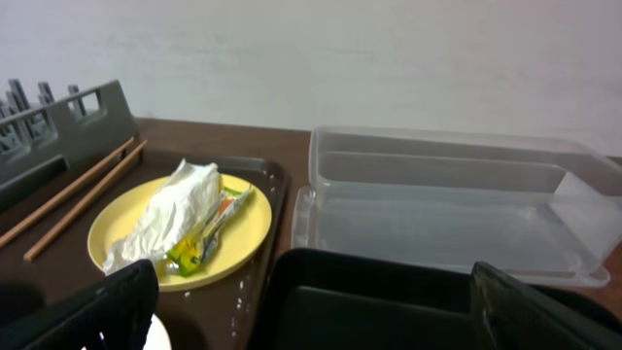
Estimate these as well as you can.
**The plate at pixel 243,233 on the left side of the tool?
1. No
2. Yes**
2

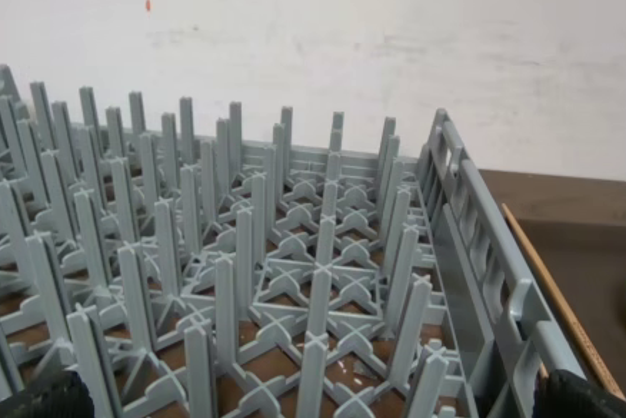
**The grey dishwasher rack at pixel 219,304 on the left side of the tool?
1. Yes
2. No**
1

